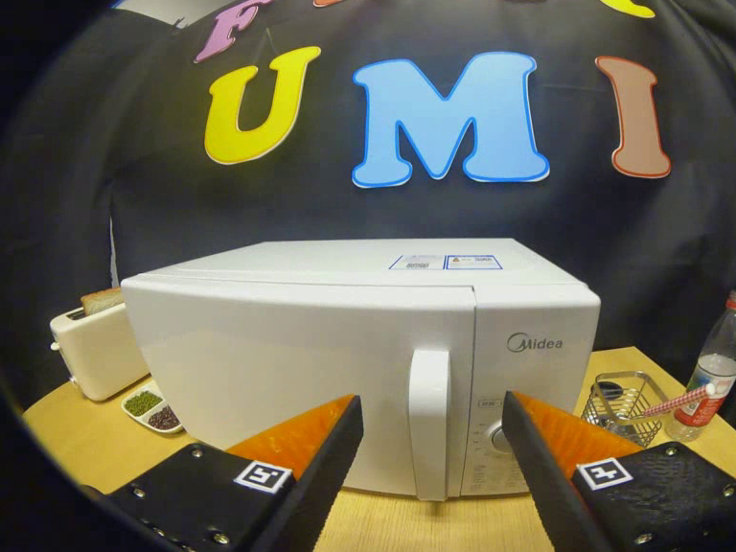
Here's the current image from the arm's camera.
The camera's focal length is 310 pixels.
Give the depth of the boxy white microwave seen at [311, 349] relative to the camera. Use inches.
Approx. 6.8 in.
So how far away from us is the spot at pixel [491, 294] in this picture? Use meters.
Approx. 0.146 m.
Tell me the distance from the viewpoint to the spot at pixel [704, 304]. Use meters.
Approx. 0.320 m.
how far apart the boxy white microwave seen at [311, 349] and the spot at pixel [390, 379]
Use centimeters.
Approx. 4.8 cm.
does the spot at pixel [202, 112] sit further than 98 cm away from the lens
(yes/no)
No.
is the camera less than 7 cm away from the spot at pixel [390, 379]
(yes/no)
No.
